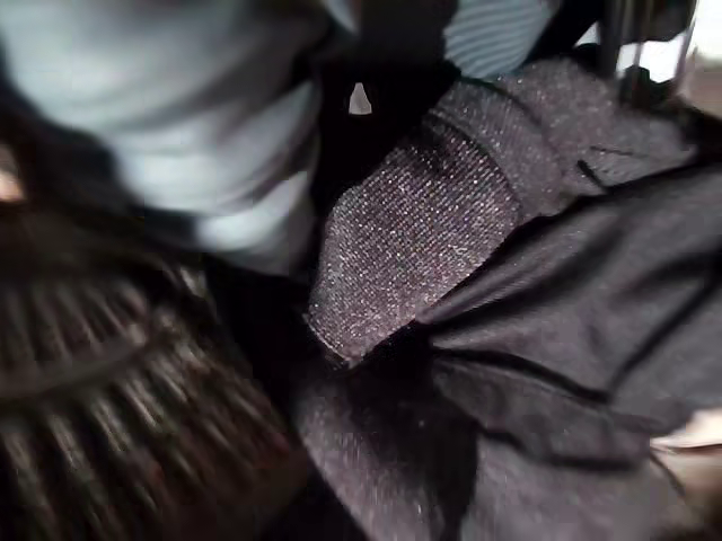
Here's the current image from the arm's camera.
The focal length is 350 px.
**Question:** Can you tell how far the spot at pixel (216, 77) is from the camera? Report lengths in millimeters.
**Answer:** 46 millimeters

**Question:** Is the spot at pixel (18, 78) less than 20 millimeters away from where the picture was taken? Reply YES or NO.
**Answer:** NO

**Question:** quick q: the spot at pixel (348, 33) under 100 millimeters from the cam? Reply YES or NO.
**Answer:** YES

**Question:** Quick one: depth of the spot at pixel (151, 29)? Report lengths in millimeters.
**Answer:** 39 millimeters

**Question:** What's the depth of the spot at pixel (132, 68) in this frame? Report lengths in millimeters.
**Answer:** 41 millimeters

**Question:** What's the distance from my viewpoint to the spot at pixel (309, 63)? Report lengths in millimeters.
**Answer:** 55 millimeters

